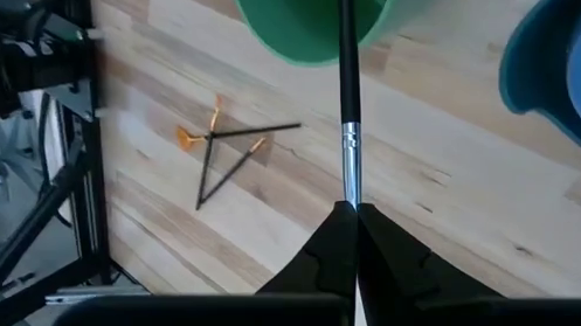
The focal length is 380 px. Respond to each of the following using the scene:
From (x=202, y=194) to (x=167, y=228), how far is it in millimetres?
118

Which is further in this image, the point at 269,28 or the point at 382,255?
the point at 269,28

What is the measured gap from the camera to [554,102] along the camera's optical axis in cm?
19.0

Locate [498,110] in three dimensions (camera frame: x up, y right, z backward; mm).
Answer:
(36, 141, -245)

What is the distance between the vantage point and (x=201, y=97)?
41.4 centimetres

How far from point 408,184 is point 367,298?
0.762 ft

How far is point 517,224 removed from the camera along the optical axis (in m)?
0.27

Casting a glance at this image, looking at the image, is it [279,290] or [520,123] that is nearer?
[279,290]

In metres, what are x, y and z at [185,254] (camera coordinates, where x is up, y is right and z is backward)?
(-0.129, -0.148, -0.555)

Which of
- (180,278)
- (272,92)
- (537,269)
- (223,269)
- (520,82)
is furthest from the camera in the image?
(180,278)

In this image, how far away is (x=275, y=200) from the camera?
40.6cm

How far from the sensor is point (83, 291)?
65.3cm

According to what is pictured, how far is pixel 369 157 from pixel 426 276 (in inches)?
10.24

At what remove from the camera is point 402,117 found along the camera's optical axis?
0.29 meters

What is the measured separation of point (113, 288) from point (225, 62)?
19.37 inches

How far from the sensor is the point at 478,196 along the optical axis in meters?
0.28

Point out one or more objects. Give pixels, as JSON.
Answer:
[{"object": "metal ferrule", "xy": [350, 161]}, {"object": "thin dark brush", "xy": [344, 82]}]

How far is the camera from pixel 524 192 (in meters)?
0.25
